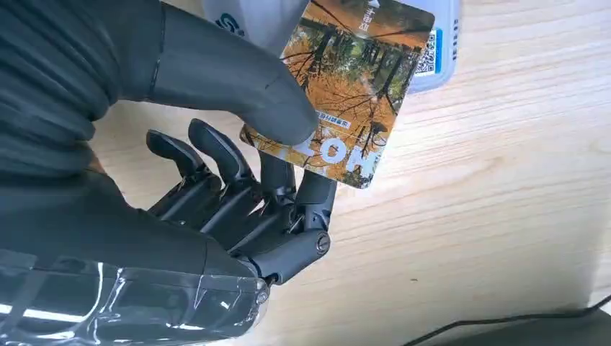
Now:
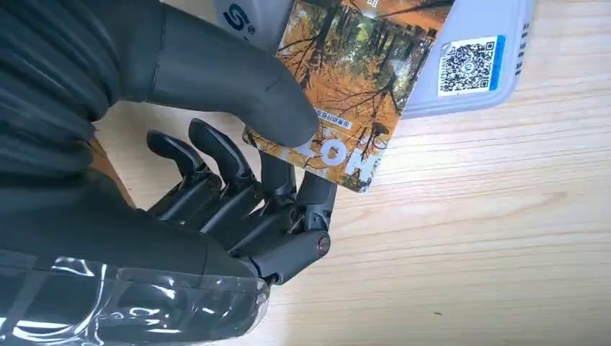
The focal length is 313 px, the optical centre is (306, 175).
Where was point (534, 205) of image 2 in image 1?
[481, 170]
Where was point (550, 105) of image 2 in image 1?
[482, 85]
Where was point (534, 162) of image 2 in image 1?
[476, 133]
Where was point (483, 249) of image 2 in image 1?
[445, 215]
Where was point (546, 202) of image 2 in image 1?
[489, 167]
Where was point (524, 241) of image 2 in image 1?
[476, 203]
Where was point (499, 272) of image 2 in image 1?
[461, 234]
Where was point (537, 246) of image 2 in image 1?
[487, 206]
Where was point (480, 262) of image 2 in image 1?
[444, 227]
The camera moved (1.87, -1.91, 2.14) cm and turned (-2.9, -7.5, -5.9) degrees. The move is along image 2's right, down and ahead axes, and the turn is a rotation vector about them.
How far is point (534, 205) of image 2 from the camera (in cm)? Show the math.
In image 1: (481, 170)
Lens distortion: small
Corrected for the turn = (481, 170) rotated by (2.9, 7.5, 5.9) degrees = (540, 175)
Shift in y = 175 - 205 = -30 px
Pixels from centre = 175 - 175 = 0 px
Depth = (focal length × move down - pixels from centre × move ahead) / shift = (313 × (-1.91) - 0 × 2.14) / (-30) = (-597.83 - 0) / (-30) = -597.83 / (-30) = 19.9 cm
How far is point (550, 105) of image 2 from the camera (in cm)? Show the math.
In image 1: (482, 85)
Lens distortion: small
Corrected for the turn = (482, 85) rotated by (2.9, 7.5, 5.9) degrees = (554, 81)
Shift in y = 81 - 105 = -24 px
Pixels from centre = 81 - 175 = -94 px
Depth = (focal length × move down - pixels from centre × move ahead) / shift = (313 × (-1.91) - (-94) × 2.14) / (-24) = (-597.83 - (-201.16)) / (-24) = -396.67 / (-24) = 16.5 cm
